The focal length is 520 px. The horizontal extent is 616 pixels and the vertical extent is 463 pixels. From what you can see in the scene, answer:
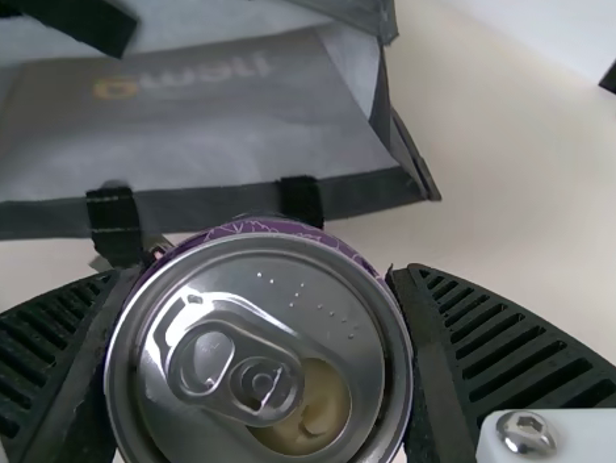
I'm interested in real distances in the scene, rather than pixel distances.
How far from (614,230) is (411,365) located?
0.430 m

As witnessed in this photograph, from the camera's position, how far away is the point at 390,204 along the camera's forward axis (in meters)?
0.370

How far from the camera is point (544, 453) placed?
0.201 feet

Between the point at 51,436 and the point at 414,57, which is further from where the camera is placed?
the point at 414,57

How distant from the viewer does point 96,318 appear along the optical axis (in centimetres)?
9.8

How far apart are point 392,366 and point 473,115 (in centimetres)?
44.5

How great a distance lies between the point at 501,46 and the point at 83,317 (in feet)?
1.735

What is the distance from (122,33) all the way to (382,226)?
266 millimetres

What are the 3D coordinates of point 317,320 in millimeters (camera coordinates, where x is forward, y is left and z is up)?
(95, -2, -16)

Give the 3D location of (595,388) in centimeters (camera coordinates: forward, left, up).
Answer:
(7.5, -4.2, -2.3)

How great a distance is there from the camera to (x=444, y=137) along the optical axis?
486mm

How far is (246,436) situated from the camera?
0.303 ft

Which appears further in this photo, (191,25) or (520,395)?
(191,25)

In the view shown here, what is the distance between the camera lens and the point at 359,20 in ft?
0.886

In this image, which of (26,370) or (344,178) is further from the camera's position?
(344,178)

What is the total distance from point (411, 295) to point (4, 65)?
265 millimetres

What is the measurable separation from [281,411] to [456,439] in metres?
0.031

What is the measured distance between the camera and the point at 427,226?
1.481 ft

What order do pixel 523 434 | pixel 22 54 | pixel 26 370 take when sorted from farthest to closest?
pixel 22 54 > pixel 26 370 > pixel 523 434

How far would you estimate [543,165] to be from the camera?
47.1 cm

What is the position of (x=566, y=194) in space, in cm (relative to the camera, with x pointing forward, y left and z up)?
(45.9, -23.0, 3.3)

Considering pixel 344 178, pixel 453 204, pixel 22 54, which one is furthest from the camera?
pixel 453 204

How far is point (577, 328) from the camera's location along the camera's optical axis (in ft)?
1.356
